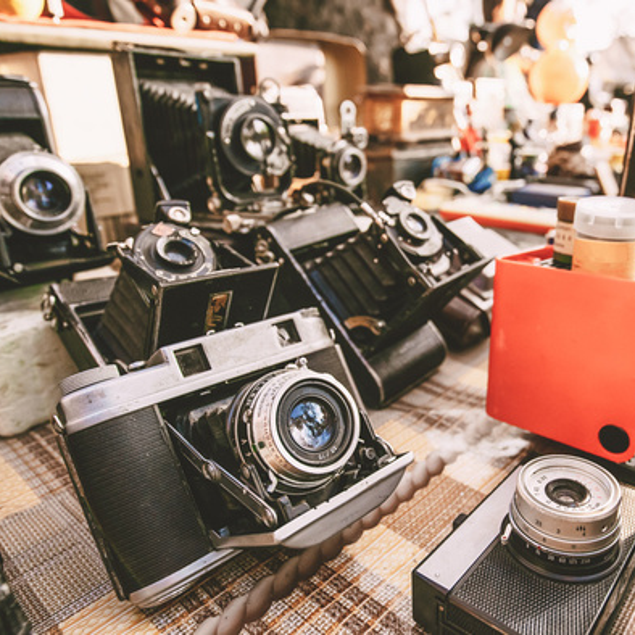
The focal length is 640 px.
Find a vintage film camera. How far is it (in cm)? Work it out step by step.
Location: (219, 452)
Opposite edges: (78, 493), (365, 413)
Size in the image = √((365 - 78)² + (493 - 413)²) = 298 px
Actual size ≈ 12.1 cm
Distance from the camera = focal length · actual size / size in the image = 640 · 12.1 / 298 = 26.0 cm
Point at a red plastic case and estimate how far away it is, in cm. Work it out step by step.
Location: (572, 353)
Opposite edges: (539, 249), (605, 458)
Size in the image = √((605 - 539)² + (458 - 249)²) = 219 px
Actual size ≈ 11.5 cm
Distance from the camera = focal length · actual size / size in the image = 640 · 11.5 / 219 = 33.6 cm
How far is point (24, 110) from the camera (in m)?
0.415
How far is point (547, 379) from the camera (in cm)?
35.1
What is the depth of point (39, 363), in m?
0.393
